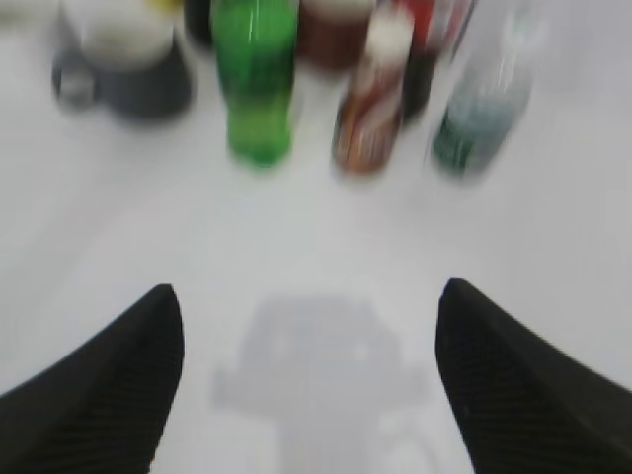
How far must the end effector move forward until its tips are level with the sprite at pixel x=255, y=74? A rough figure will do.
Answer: About 0.27 metres.
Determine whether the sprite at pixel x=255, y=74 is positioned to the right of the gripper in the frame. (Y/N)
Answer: N.
